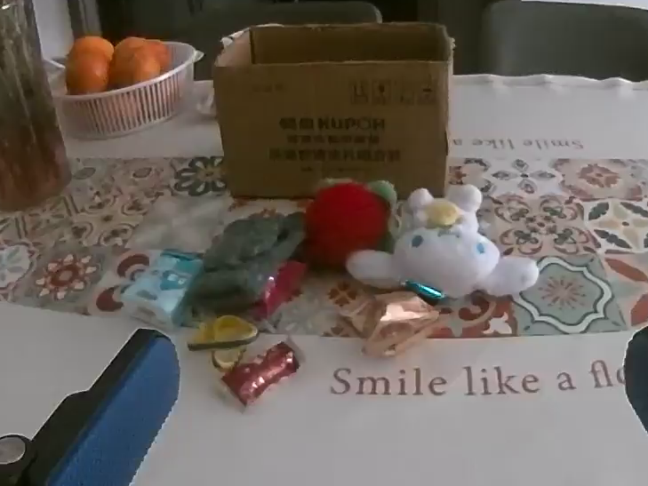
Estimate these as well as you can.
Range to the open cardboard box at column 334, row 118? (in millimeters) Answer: 523 mm
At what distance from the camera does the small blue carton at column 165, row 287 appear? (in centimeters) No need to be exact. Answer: 41 cm
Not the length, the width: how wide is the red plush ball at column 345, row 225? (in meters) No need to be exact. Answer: 0.07 m
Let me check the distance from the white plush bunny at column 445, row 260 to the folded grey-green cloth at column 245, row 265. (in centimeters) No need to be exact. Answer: 15 cm
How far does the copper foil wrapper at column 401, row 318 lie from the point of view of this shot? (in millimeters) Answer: 376 mm
